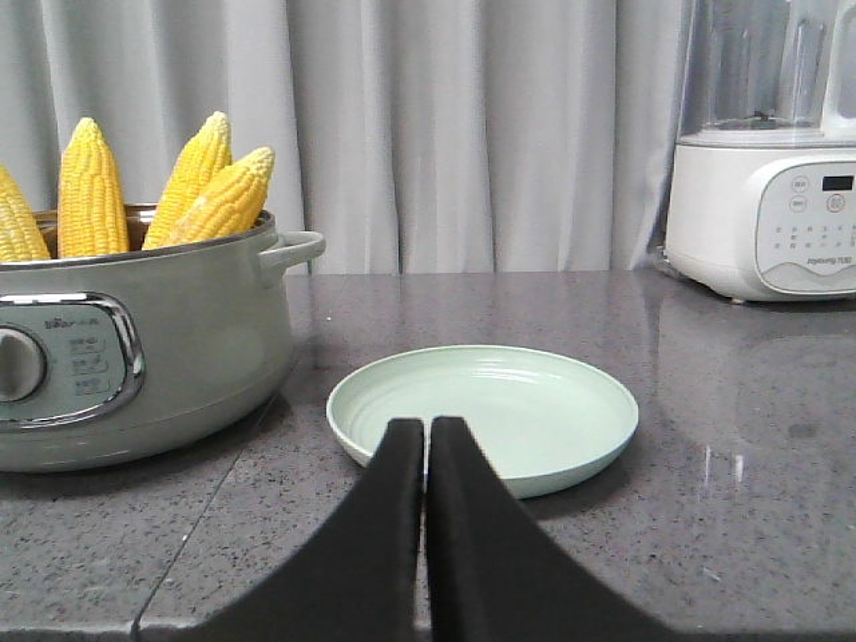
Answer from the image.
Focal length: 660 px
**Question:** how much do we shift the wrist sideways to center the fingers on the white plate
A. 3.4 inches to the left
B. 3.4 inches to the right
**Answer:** B. 3.4 inches to the right

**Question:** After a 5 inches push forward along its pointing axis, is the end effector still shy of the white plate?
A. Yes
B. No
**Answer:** A. Yes

